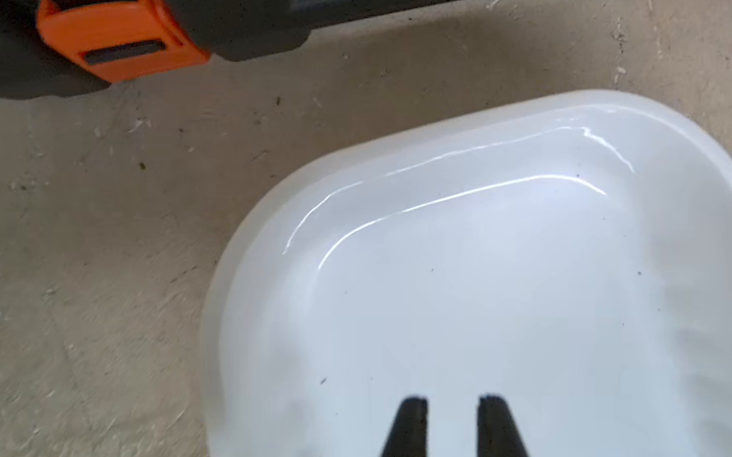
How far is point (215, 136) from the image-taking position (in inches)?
9.12

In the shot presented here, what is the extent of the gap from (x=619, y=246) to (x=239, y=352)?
14.2cm

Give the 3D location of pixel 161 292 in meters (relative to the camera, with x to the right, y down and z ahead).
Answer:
(-0.074, 0.020, 0.232)

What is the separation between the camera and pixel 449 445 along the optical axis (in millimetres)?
218

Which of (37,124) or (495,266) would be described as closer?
(495,266)

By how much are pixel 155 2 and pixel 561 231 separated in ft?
0.530

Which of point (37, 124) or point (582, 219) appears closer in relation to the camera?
point (582, 219)

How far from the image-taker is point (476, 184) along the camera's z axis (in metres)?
0.216

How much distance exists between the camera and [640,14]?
217mm

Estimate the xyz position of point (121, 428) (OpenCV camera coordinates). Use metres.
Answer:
(-0.084, 0.064, 0.232)

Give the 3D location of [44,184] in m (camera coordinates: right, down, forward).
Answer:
(-0.121, -0.019, 0.237)

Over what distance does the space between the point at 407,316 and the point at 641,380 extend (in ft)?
0.306

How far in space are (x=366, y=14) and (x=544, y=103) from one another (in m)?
0.073

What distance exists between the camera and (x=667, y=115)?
0.151m

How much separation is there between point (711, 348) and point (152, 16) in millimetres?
205

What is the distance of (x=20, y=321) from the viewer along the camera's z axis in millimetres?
236

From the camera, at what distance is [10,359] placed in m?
0.236

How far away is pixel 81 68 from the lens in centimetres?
19.8

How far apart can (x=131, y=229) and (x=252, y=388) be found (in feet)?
0.262

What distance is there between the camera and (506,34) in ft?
0.727
